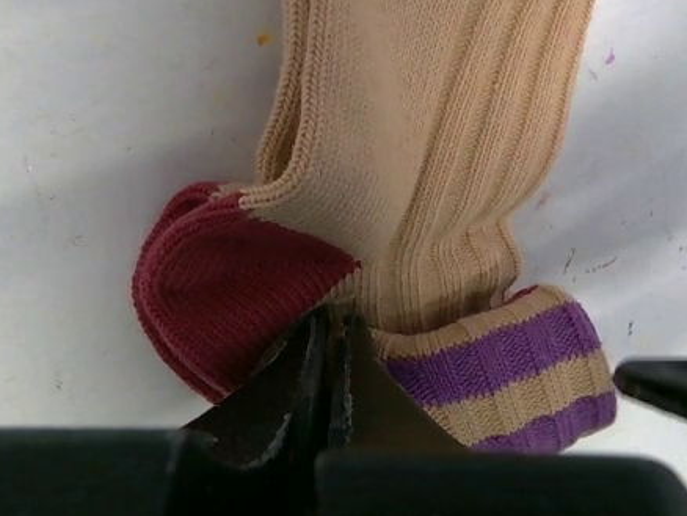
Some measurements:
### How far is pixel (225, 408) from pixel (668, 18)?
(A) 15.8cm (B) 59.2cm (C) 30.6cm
(A) 15.8cm

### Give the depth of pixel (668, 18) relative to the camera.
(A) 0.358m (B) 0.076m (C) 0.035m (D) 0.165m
(D) 0.165m

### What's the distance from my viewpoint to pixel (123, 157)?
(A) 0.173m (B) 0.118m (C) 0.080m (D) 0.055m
(B) 0.118m

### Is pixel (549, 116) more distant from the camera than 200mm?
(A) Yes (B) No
(B) No

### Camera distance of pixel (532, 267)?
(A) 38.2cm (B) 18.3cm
(B) 18.3cm

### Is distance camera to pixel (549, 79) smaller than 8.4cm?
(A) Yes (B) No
(B) No

